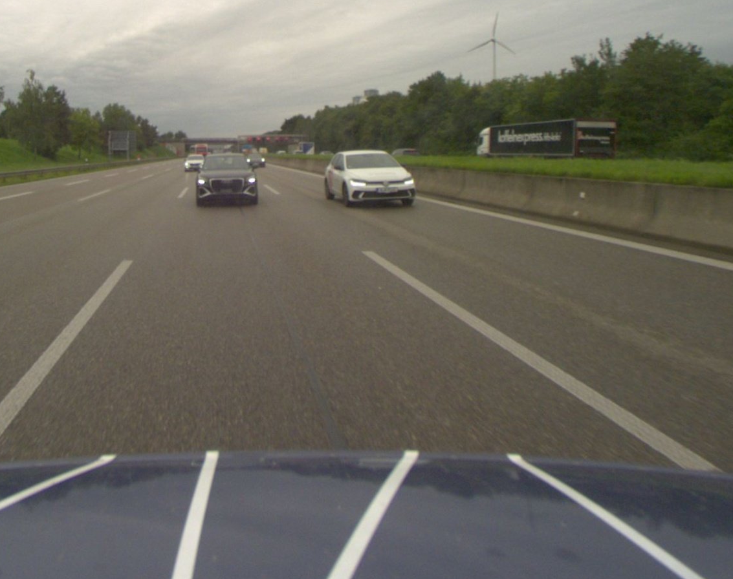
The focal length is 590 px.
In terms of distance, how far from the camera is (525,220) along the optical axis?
13.3 metres

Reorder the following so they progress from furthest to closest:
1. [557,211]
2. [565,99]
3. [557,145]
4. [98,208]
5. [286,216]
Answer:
[565,99] > [557,145] > [98,208] > [286,216] > [557,211]

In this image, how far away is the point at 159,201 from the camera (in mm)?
18545

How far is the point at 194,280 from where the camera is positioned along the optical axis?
750 centimetres

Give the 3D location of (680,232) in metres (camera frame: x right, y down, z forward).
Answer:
(4.24, -0.93, 9.84)

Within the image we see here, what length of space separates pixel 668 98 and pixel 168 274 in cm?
5985

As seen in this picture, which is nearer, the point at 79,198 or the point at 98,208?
the point at 98,208

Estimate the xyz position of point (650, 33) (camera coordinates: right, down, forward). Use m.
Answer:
(25.89, -24.48, 60.47)

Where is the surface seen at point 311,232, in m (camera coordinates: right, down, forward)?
(-1.15, -1.09, 11.71)

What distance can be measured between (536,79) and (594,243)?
7070 cm

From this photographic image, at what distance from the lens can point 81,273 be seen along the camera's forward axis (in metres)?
7.81

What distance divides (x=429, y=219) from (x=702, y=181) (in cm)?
475

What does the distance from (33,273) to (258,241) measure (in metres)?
4.09

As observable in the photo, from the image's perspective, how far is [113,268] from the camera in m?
8.20

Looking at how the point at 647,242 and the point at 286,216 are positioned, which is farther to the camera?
the point at 286,216

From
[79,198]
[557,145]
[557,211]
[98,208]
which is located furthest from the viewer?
[557,145]

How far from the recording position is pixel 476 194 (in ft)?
53.1

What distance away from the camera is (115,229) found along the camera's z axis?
12252mm

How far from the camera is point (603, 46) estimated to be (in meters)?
65.6

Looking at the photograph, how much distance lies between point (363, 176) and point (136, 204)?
723cm

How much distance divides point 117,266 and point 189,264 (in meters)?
1.06

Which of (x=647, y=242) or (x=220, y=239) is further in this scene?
(x=220, y=239)

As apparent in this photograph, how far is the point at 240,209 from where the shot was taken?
16.2 m
